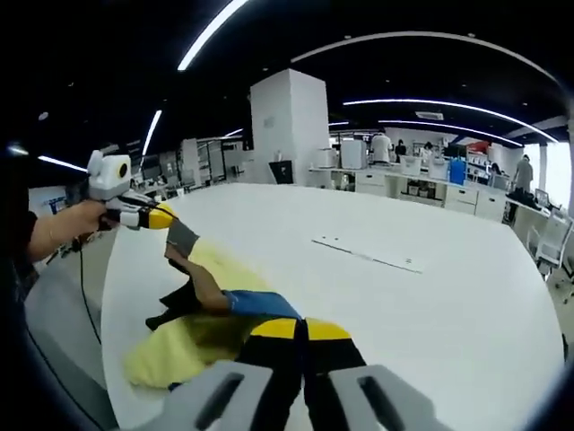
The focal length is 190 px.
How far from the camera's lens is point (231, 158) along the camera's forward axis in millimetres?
6193

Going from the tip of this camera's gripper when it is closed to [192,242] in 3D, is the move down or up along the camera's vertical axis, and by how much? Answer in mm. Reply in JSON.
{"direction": "up", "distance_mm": 39}

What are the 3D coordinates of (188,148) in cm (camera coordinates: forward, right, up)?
(513.6, -363.6, 272.1)

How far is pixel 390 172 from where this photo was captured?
6.623 ft

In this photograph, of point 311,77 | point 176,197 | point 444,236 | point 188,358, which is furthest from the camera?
point 311,77

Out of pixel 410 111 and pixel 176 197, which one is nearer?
pixel 176 197

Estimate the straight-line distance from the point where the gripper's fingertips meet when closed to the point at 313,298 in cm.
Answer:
18.8

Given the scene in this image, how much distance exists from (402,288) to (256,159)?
3.433 m

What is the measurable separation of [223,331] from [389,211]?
72.3 centimetres

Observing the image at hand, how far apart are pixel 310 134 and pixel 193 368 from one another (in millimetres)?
3247

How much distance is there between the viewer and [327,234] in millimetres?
537

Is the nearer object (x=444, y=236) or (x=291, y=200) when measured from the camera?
(x=444, y=236)

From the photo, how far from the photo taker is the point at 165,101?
2496 millimetres

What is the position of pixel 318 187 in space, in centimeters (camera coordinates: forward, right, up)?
(316.3, 36.5, 73.0)

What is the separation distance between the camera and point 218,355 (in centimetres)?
17.1

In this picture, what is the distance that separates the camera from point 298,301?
0.988ft

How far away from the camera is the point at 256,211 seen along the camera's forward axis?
81.7 cm

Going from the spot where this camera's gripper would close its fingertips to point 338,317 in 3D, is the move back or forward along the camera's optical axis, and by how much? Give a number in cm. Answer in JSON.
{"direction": "forward", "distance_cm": 13.3}

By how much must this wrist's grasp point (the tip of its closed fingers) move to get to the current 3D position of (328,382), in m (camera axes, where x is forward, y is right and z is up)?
(-0.077, 0.000, 0.001)

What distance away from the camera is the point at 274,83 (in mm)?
2450

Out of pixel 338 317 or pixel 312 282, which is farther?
pixel 312 282

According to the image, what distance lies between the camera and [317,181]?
10.326 feet

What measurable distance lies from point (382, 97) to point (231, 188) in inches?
172.74

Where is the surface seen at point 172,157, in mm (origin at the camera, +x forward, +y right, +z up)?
(5163, -4335, 2513)

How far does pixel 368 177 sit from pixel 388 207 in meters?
1.590

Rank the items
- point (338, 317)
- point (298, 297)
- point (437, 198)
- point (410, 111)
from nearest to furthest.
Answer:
point (338, 317), point (298, 297), point (437, 198), point (410, 111)

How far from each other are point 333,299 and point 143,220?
0.333 metres
